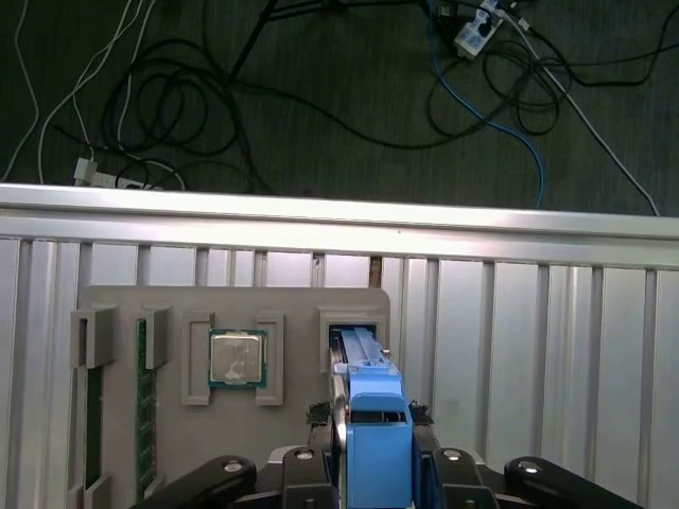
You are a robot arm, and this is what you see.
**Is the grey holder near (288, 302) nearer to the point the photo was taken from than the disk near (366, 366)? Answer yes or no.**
no

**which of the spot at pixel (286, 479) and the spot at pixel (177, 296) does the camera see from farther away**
The more distant is the spot at pixel (177, 296).

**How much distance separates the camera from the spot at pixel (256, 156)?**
Close to 110.2cm.

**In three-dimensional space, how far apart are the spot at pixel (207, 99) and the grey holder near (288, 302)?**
It's about 98.8cm.

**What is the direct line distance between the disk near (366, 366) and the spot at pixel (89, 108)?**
~123.8cm

